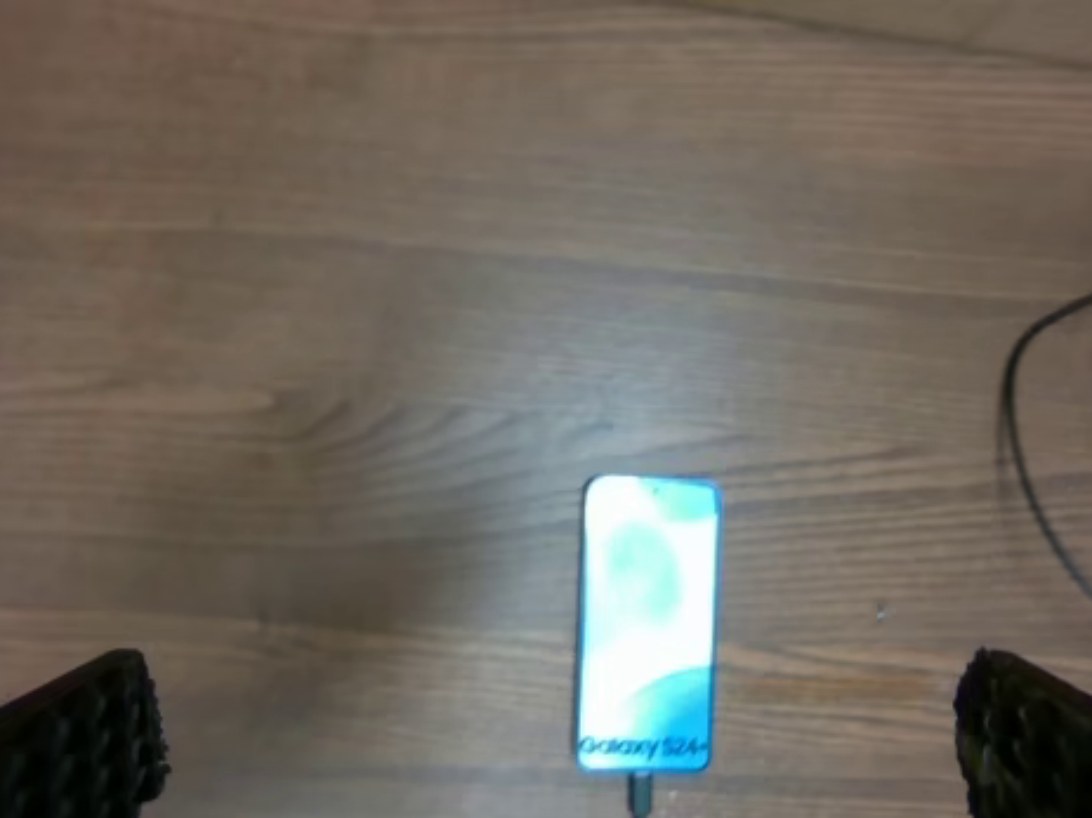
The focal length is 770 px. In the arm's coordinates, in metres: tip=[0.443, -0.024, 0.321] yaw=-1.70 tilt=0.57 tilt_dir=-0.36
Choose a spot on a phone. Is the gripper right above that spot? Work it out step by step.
Phone: at (649, 552)
Spot straight below the gripper: (451, 547)
Offset right in the image ≈ 0.108 m
Offset up in the image ≈ -0.003 m
Image right, in the arm's axes = (cos(yaw), sin(yaw)) = (cos(-1.70), sin(-1.70)) = (-0.129, -0.992)
Image up, in the arm's axes = (-sin(yaw), cos(yaw)) = (0.992, -0.129)
Move = offset right × image right + offset up × image up = 0.108 × (-0.129, -0.992) + (-0.003) × (0.992, -0.129) = (-0.017, -0.107) m
Goal = tip + move = (0.443, -0.024) + (-0.017, -0.107) = (0.426, -0.131) m
Length of the move = √((-0.017)² + (-0.107)²) = 0.108 m
Lined up (within 0.02 m)? 0.108 ≥ 0.02, so no
